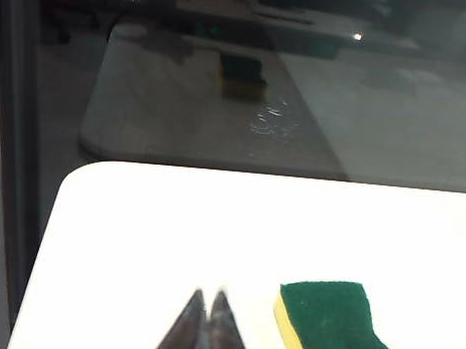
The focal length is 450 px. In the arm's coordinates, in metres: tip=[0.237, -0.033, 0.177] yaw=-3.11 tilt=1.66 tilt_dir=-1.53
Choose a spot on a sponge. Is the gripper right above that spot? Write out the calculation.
Sponge: at (335, 322)
Where the gripper would land: below the image
Error right in the image ≈ 0.095 m
Error up in the image ≈ 0.163 m
Image right, in the arm's axes = (cos(yaw), sin(yaw)) = (cos(-3.11), sin(-3.11)) = (-1.000, -0.032)
Image up, in the arm's axes = (-sin(yaw), cos(yaw)) = (0.032, -1.000)
Move = error right · image right + error up · image up = 0.095 · (-1.000, -0.032) + 0.163 · (0.032, -1.000) = (-0.090, -0.166) m
Goal = tip + move = (0.237, -0.033) + (-0.090, -0.166) = (0.147, -0.199) m
Length of the move = √((-0.090)² + (-0.166)²) = 0.189 m
Lined up (within 0.02 m)? 0.189 ≥ 0.02, so no
